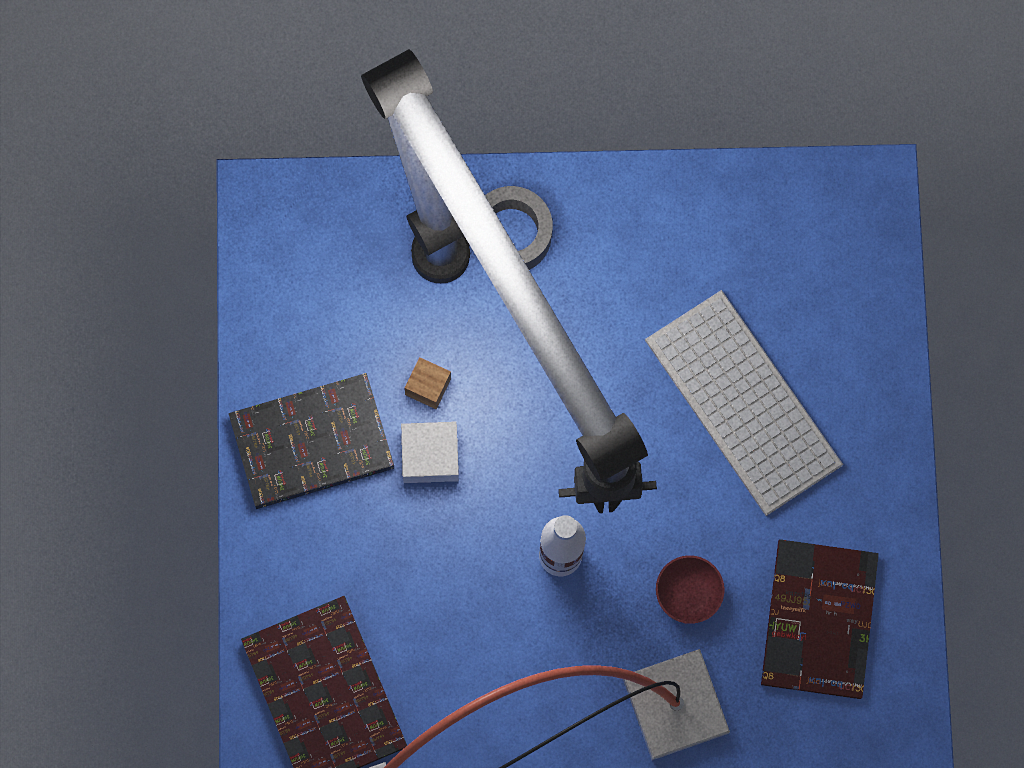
Depth reading at the block at (427,383)?
Roughly 3.96 m.
From this vantage point, how far off is the keyboard at (744,403)?
Roughly 3.99 m.
How far from the block at (427,383) is the bottle at (562,546)?
Roughly 0.33 m.
Tell me how far it is between the keyboard at (744,403) and the book at (324,689).
Roughly 0.71 m.
what depth is the bottle at (562,546) at
Roughly 3.78 m.
At what distance from the camera does the point at (862,575) appear?
Roughly 3.94 m.
need distance the point at (830,218) to the point at (714,704)
Roughly 0.72 m.
Find the depth of the book at (324,689).
Roughly 3.89 m.
